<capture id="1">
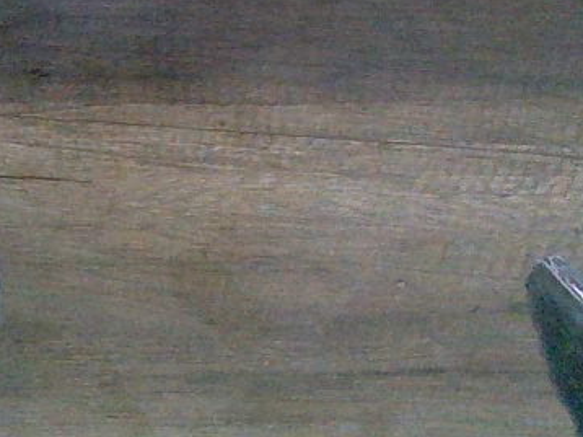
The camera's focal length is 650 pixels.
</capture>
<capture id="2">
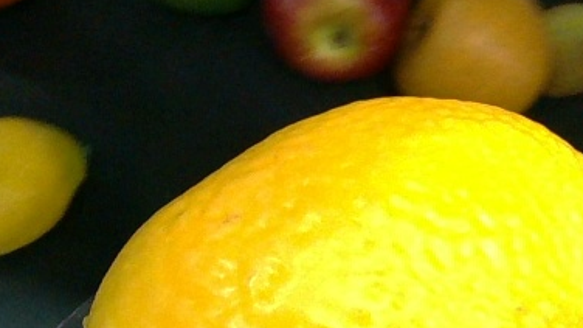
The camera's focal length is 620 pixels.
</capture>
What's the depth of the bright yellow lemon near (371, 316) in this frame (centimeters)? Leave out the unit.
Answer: 6.2
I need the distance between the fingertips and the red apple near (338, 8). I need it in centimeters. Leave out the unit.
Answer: 24.2
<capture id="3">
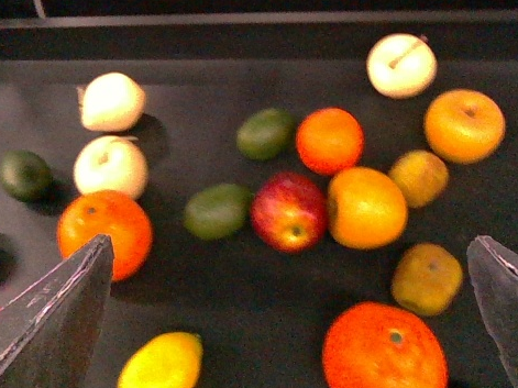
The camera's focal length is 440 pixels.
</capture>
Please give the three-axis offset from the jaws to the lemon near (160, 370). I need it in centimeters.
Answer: 8.7 to the left, 28.1 down, 15.5 forward
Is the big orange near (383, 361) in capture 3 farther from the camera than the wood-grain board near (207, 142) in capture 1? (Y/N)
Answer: Y
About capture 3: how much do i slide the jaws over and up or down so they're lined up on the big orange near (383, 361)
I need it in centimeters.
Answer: 9.3 to the right, 23.3 down
